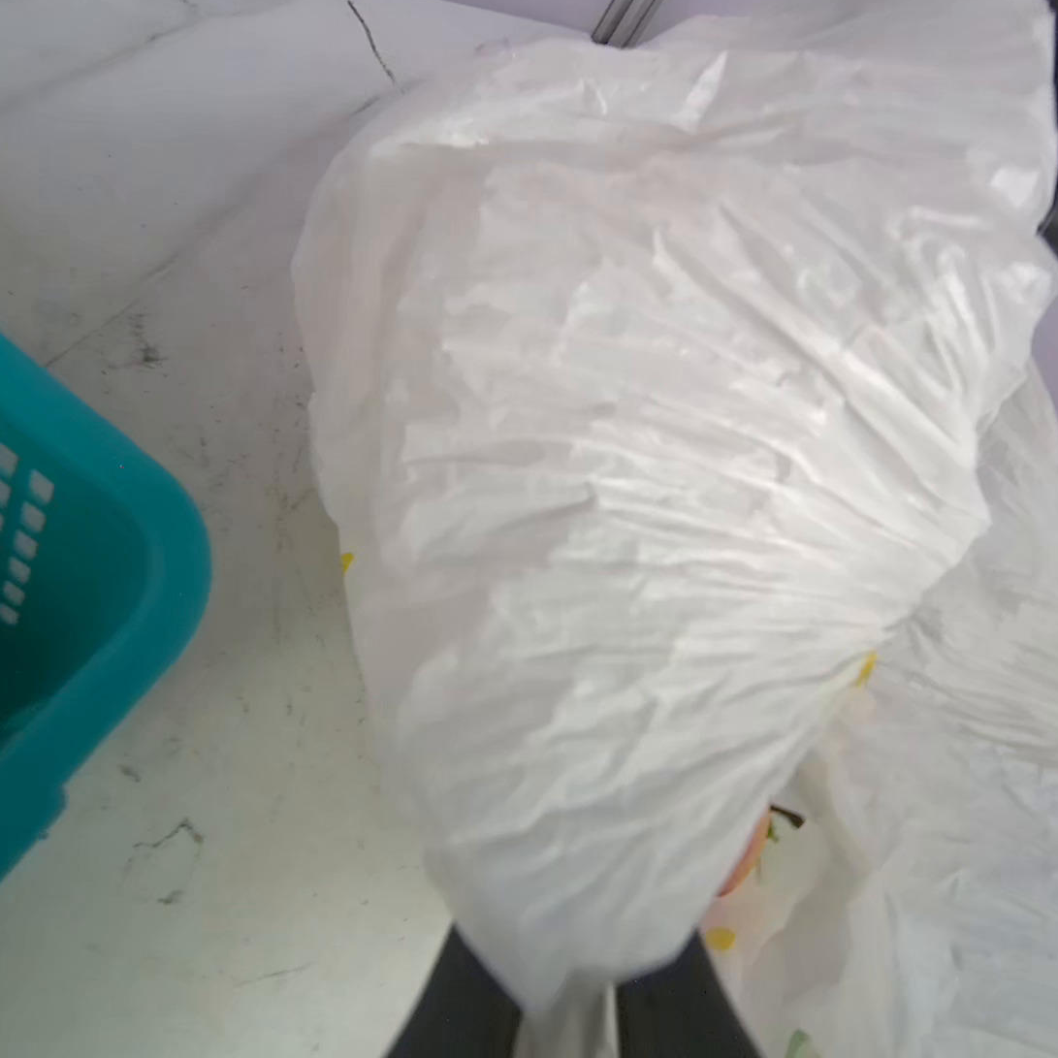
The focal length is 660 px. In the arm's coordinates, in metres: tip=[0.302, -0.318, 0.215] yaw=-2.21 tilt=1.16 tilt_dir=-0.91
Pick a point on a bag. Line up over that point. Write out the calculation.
Bag: pixel (678, 279)
Where the gripper would land: (575, 846)
Gap right in the picture ≈ -0.018 m (measured in the arm's xy plane; from this camera angle, the point appears right of the landing spot)
Gap up in the picture ≈ 0.048 m
Picture right, in the arm's axes = (cos(yaw), sin(yaw)) = (cos(-2.21), sin(-2.21)) = (-0.597, -0.803)
Picture up, in the arm's axes = (-sin(yaw), cos(yaw)) = (0.803, -0.597)
Move = gap right · picture right + gap up · picture up = -0.018 · (-0.597, -0.803) + 0.048 · (0.803, -0.597) = (0.049, -0.014) m
Target = tip + move = (0.302, -0.318) + (0.049, -0.014) = (0.351, -0.332) m
Distance to move = √(0.049² + (-0.014)²) = 0.051 m
Lined up to begin with (within 0.02 m)? 0.051 ≥ 0.02, so no
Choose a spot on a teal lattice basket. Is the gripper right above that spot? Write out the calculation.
Teal lattice basket: pixel (18, 562)
Where the gripper would land: (575, 846)
Gap right in the picture ≈ -0.104 m
Gap up in the picture ≈ 0.076 m
Picture right, in the arm's axes = (cos(yaw), sin(yaw)) = (cos(-2.21), sin(-2.21)) = (-0.597, -0.803)
Picture up, in the arm's axes = (-sin(yaw), cos(yaw)) = (0.803, -0.597)
Move = gap right · picture right + gap up · picture up = -0.104 · (-0.597, -0.803) + 0.076 · (0.803, -0.597) = (0.123, 0.038) m
Target = tip + move = (0.302, -0.318) + (0.123, 0.038) = (0.425, -0.280) m
Distance to move = √(0.123² + 0.038²) = 0.129 m
Lined up (within 0.02 m)? 0.129 ≥ 0.02, so no
